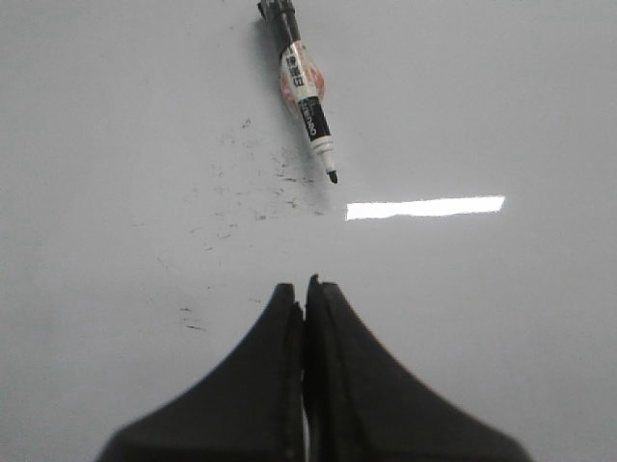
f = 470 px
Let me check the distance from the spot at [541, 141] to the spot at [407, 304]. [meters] approx. 0.144 m
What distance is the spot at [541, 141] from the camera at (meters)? approx. 0.325 m
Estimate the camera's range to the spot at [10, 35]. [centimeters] approx. 34.2 cm
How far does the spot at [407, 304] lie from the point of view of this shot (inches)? approx. 12.5 in
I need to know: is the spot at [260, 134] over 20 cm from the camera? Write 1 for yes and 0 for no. 1
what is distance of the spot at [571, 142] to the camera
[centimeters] approx. 32.5 cm
